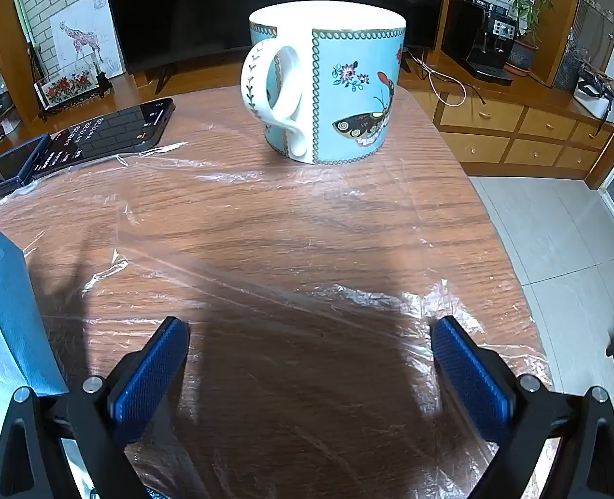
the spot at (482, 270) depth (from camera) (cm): 12.7
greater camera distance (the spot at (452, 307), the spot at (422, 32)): spot at (422, 32)
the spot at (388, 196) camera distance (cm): 15.3
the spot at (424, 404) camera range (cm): 9.6
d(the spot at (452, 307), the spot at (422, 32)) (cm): 119.7
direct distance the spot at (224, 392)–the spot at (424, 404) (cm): 7.6
